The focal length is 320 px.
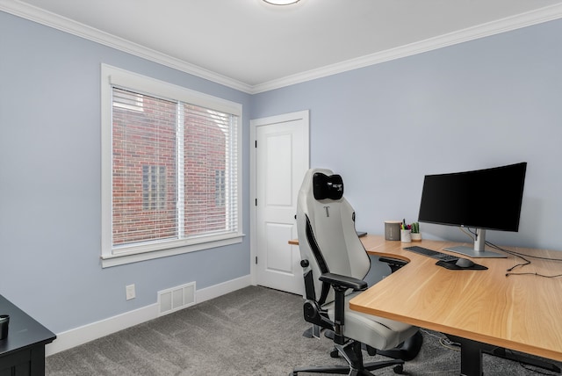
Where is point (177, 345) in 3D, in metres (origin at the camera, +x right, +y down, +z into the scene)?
(-0.81, 1.24, 2.54)

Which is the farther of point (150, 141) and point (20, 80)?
point (150, 141)

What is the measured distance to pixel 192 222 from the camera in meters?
3.49

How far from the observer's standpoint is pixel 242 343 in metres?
2.57

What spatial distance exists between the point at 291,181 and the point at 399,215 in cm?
128

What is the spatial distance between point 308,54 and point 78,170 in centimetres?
228

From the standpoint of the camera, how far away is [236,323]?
116 inches

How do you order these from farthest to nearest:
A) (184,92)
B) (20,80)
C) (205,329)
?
1. (184,92)
2. (205,329)
3. (20,80)

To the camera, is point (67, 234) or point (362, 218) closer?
point (67, 234)

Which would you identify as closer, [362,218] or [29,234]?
[29,234]

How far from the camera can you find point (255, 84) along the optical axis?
407 centimetres

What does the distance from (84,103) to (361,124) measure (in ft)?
8.22

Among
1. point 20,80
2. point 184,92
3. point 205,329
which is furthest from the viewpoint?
point 184,92

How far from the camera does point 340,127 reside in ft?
11.3

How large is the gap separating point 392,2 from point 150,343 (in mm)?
3138

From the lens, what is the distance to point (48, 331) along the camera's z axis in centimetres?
119

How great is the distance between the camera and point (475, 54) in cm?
269

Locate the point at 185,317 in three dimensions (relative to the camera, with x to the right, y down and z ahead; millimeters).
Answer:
(-908, 1235, 3084)

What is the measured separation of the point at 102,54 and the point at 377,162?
2658 mm

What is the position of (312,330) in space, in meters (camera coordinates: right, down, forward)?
(0.27, 1.21, 2.75)

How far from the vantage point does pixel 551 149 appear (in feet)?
7.86

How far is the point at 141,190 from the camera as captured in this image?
3.02 m

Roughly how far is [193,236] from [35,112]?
1.77 m
